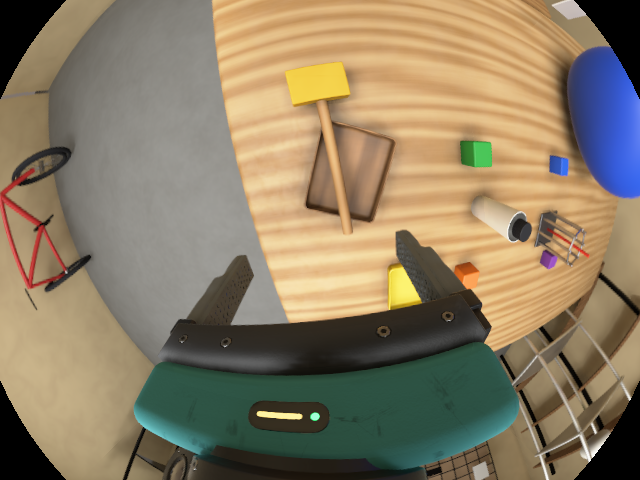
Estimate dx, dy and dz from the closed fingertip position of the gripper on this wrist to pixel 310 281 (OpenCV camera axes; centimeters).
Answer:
(-2.2, 8.3, 31.7)

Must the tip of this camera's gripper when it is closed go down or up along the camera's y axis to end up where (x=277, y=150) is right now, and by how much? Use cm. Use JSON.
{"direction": "up", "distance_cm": 17.3}

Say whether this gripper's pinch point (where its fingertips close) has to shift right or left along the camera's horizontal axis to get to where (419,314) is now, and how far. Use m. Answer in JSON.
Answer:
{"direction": "right", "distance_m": 0.030}

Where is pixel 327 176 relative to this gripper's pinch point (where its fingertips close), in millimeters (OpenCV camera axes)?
(13, -125, 215)

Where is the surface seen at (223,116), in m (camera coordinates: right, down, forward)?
(-0.534, -0.683, 0.941)

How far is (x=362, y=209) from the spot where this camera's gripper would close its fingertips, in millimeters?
262

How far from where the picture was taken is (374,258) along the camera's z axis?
1.441 feet

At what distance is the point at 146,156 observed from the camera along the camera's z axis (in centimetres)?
101.5

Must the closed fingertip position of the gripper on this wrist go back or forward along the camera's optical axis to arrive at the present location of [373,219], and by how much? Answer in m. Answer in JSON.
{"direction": "forward", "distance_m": 0.219}

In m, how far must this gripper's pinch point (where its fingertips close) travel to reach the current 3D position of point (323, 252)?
0.285

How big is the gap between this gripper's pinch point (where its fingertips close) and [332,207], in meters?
0.251

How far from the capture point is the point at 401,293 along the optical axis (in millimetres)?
475

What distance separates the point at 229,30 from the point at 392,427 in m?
0.534

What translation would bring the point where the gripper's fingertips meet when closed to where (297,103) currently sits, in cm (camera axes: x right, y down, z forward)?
(-3.4, -21.3, 11.3)

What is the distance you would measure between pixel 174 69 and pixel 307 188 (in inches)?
54.58

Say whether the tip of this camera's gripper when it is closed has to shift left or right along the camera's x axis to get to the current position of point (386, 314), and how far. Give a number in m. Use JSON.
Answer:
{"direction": "right", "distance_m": 0.020}

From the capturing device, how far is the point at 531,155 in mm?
307

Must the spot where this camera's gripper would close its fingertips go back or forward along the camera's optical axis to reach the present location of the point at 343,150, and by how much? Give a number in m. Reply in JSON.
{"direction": "forward", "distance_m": 0.194}

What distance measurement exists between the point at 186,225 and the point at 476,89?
157.0 cm

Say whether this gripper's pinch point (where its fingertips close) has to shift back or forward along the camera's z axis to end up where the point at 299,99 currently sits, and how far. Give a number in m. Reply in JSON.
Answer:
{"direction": "forward", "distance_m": 0.109}
